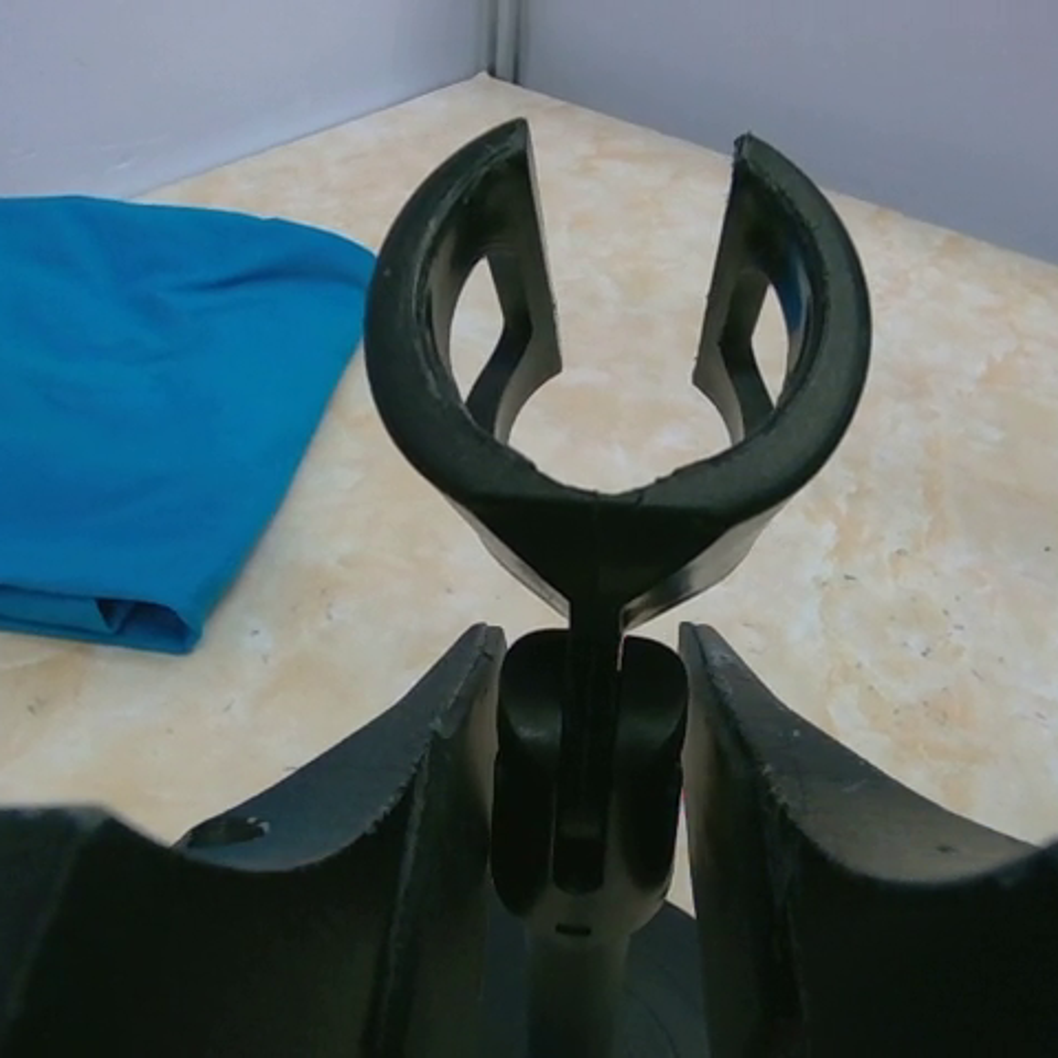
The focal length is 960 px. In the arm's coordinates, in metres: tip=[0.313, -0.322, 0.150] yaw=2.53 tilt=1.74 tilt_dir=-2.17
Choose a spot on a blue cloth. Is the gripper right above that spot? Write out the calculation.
Blue cloth: pixel (1, 461)
Where the gripper would land: (554, 1021)
Error right in the image ~ -0.202 m
Error up in the image ~ 0.169 m
Image right, in the arm's axes = (cos(yaw), sin(yaw)) = (cos(2.53), sin(2.53)) = (-0.819, 0.574)
Image up, in the arm's axes = (-sin(yaw), cos(yaw)) = (-0.574, -0.819)
Move = error right * image right + error up * image up = -0.202 * (-0.819, 0.574) + 0.169 * (-0.574, -0.819) = (0.068, -0.254) m
New position = tip + move = (0.313, -0.322) + (0.068, -0.254) = (0.381, -0.576) m
Length of the move = sqrt(0.068**2 + (-0.254)**2) = 0.263 m
Lined up (within 0.02 m)? 0.263 >= 0.02, so no
